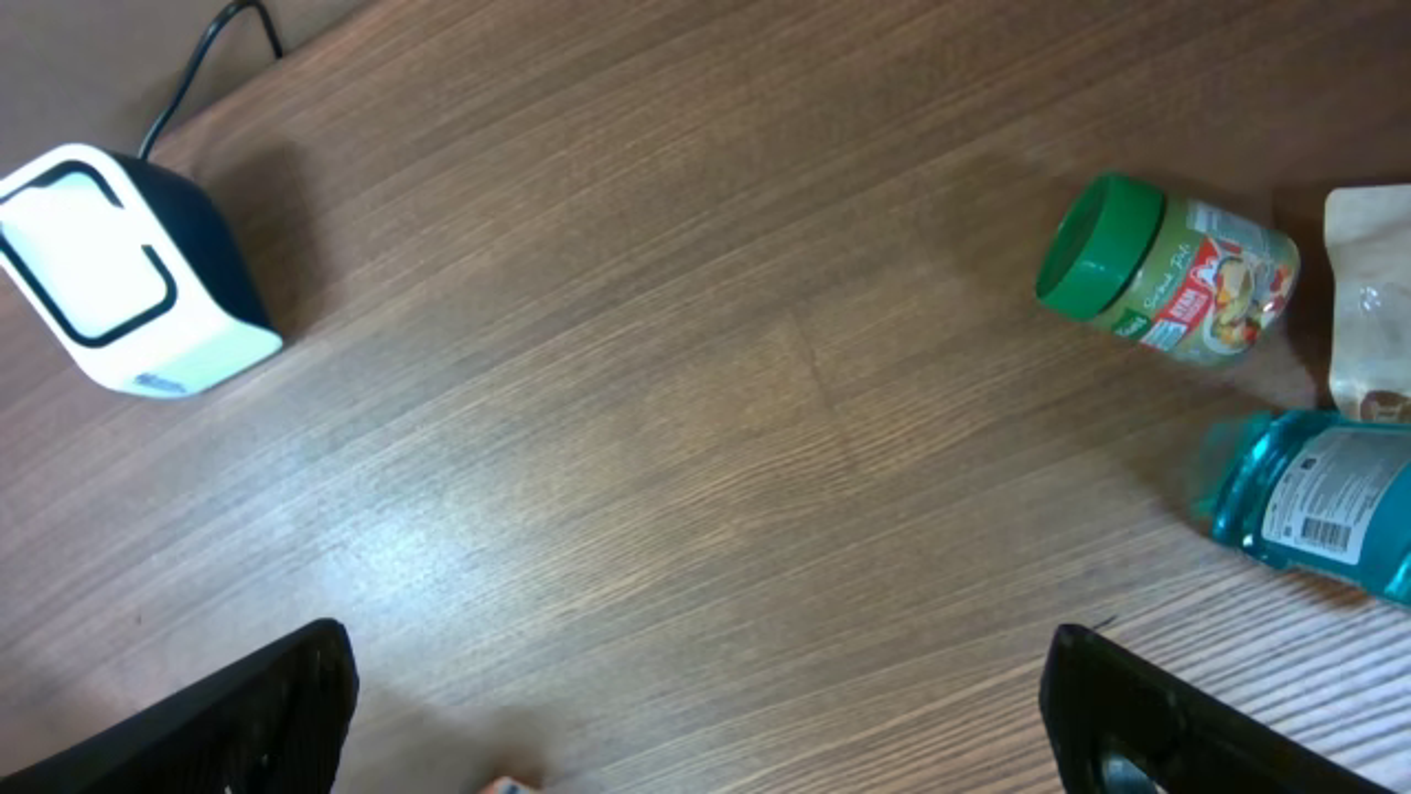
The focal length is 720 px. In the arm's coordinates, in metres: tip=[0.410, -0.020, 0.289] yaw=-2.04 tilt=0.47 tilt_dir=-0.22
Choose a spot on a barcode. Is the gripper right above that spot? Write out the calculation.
Barcode: at (1326, 532)
Where the gripper would land: (767, 472)
Gap right in the image: about 0.226 m
Gap up in the image: about -0.013 m
Image right, in the arm's axes = (cos(yaw), sin(yaw)) = (cos(-2.04), sin(-2.04)) = (-0.452, -0.892)
Image up, in the arm's axes = (-sin(yaw), cos(yaw)) = (0.892, -0.452)
Move = gap right * image right + gap up * image up = 0.226 * (-0.452, -0.892) + (-0.013) * (0.892, -0.452) = (-0.114, -0.196) m
Target = tip + move = (0.410, -0.020) + (-0.114, -0.196) = (0.296, -0.216) m
Distance to move = sqrt((-0.114)^2 + (-0.196)^2) = 0.227 m
Lined up (within 0.02 m)? 0.227 >= 0.02, so no
